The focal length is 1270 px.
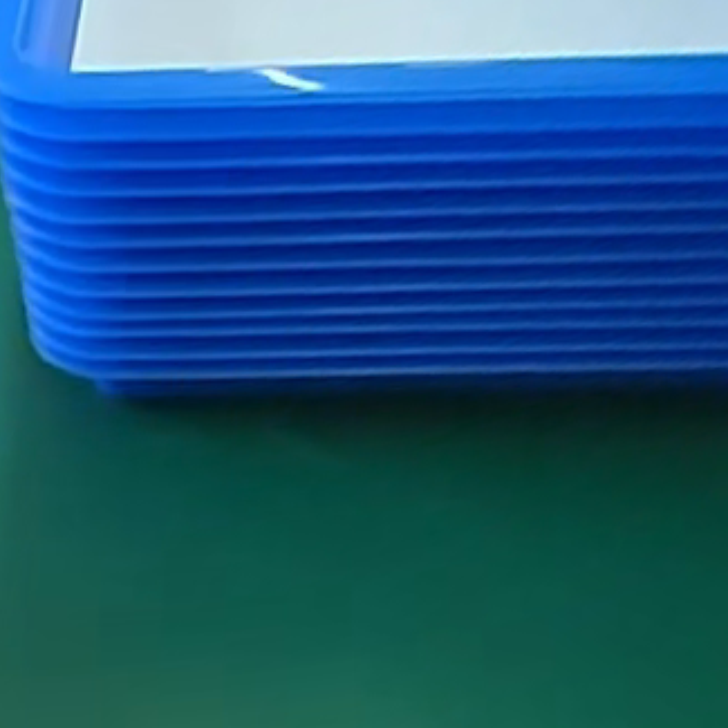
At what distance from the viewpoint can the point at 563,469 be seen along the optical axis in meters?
0.386

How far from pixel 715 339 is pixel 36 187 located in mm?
170

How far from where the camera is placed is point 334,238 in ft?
0.975

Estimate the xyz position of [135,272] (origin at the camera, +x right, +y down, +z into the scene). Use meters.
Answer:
(-0.054, -0.022, 0.301)

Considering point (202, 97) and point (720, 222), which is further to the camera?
point (720, 222)

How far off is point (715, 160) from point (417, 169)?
0.065 metres

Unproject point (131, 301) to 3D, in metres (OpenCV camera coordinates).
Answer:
(-0.057, -0.015, 0.307)

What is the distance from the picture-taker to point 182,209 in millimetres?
287

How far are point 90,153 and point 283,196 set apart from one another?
0.043 m

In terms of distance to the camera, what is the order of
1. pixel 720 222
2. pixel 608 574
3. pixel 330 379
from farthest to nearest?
pixel 608 574, pixel 330 379, pixel 720 222

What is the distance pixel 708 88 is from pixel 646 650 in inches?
8.14

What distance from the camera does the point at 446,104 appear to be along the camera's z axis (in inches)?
10.86

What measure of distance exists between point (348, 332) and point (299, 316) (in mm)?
13

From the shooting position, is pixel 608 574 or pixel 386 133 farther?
pixel 608 574

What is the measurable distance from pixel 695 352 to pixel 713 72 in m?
0.077

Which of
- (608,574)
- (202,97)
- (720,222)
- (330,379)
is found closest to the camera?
(202,97)

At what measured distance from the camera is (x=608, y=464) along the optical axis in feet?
1.253

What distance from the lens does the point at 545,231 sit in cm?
30.2

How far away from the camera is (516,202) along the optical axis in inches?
11.62

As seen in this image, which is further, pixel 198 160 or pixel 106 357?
pixel 106 357

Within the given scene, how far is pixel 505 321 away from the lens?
31.9cm

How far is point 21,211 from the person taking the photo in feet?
0.956

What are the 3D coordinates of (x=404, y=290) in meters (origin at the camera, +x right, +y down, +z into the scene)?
(0.009, -0.018, 0.310)
